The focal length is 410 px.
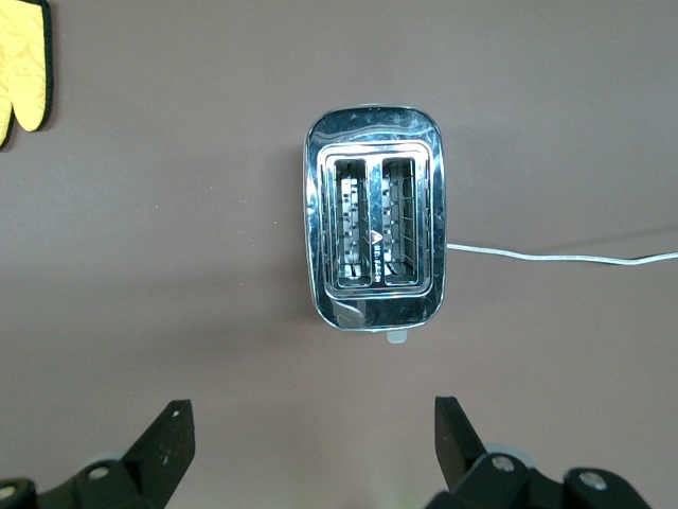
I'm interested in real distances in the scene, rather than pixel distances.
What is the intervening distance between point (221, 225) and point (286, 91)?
222 mm

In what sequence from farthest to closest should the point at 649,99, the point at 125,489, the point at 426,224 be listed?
the point at 649,99 → the point at 426,224 → the point at 125,489

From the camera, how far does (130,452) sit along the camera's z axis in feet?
0.384

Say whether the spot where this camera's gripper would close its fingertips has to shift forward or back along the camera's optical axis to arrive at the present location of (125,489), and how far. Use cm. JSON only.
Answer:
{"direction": "back", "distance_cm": 6.5}

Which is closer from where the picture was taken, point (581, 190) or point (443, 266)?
point (443, 266)

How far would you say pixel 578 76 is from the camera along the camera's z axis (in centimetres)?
60.1

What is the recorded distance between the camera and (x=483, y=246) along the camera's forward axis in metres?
0.634

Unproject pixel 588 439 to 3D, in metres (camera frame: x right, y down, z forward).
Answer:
(0.412, 0.306, 0.678)

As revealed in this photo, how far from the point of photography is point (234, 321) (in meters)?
0.649

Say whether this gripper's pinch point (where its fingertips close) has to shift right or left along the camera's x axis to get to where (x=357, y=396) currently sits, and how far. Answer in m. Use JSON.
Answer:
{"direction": "right", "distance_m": 0.037}

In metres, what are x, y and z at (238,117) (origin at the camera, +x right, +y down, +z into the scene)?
(-0.153, -0.207, 0.608)

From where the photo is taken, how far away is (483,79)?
1.974 ft

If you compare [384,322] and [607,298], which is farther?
[607,298]

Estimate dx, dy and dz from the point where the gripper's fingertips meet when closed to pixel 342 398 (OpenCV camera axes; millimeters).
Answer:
(13, 171, 503)

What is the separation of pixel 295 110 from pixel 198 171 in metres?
0.171

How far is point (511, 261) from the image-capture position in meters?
0.638

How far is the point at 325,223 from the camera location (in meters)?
0.453

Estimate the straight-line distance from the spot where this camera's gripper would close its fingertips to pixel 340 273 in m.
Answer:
0.312

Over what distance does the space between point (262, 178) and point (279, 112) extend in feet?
0.328

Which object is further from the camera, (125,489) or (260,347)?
(260,347)

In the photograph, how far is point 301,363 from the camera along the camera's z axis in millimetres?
659

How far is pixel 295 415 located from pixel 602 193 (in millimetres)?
597

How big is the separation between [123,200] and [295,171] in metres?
0.267

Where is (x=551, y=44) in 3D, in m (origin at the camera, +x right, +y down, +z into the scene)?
(0.307, -0.311, 0.595)

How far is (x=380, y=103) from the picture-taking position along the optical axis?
0.605 meters

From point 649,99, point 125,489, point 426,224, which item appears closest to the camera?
point 125,489

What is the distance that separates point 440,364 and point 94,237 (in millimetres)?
578
